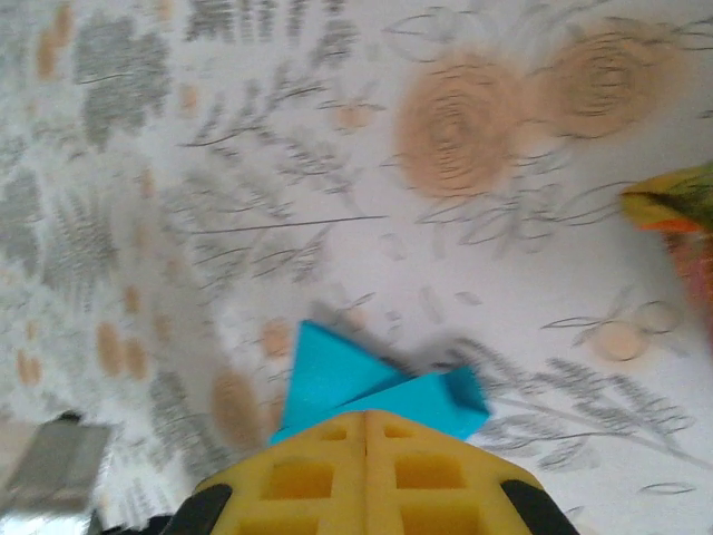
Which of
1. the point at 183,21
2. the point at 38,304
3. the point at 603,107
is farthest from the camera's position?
the point at 38,304

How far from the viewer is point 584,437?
0.400 feet

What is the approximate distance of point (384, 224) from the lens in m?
0.158

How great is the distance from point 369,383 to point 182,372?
5.63 inches

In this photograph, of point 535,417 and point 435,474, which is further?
point 535,417

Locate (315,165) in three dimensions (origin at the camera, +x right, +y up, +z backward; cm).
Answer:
(-1.8, 4.1, -17.6)

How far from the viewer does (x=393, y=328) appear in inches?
6.25

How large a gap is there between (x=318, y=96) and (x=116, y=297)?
0.707ft

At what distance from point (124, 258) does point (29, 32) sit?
0.778 feet

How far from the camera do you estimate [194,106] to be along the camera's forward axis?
8.84 inches

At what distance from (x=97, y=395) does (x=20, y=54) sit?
0.304m

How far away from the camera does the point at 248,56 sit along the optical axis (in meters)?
0.195

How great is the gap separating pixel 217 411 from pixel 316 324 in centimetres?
9.7

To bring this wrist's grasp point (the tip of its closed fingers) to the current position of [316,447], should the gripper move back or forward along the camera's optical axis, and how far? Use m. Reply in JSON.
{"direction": "back", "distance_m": 0.020}

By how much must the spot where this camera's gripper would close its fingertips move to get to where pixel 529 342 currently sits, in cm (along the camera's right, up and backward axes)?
(4.9, 1.3, -3.6)

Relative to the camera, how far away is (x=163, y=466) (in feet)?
0.904

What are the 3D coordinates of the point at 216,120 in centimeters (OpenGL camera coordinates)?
(-7.1, 7.2, -21.4)

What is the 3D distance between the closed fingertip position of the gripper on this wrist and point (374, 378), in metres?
0.065

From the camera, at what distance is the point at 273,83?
7.37 inches

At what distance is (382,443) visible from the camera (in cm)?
7.5

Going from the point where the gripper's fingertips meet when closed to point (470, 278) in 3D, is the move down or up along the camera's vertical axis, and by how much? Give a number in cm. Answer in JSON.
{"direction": "up", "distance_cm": 3.2}

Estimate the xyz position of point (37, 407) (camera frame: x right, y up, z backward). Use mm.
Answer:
(-322, -140, -429)

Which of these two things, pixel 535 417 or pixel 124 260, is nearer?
pixel 535 417

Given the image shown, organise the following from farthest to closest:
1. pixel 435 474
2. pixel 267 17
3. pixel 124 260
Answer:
pixel 124 260
pixel 267 17
pixel 435 474

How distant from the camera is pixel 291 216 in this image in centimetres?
18.7

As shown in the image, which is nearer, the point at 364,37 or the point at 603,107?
the point at 603,107

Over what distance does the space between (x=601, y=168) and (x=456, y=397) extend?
0.079m
